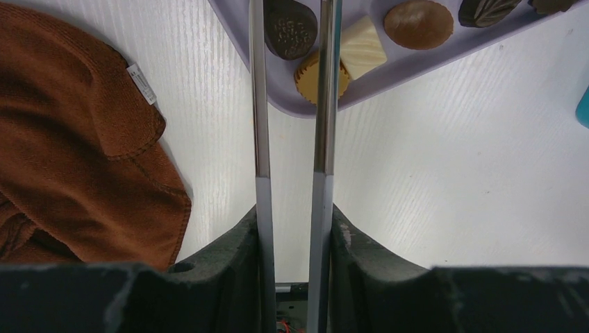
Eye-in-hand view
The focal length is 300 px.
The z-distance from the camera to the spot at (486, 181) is 266 millimetres.
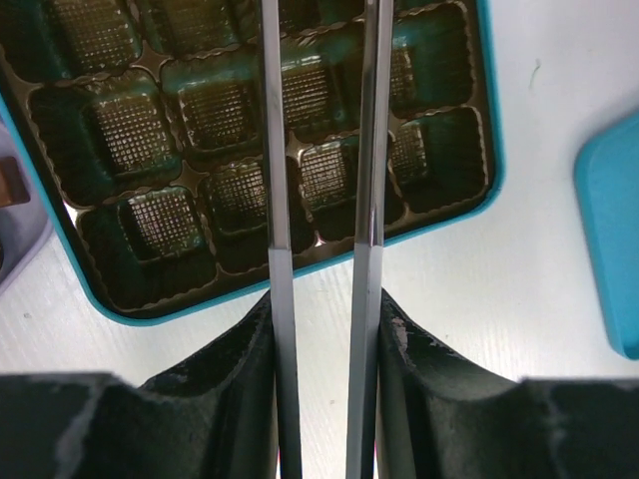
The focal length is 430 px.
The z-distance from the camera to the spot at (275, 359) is 111 millimetres.
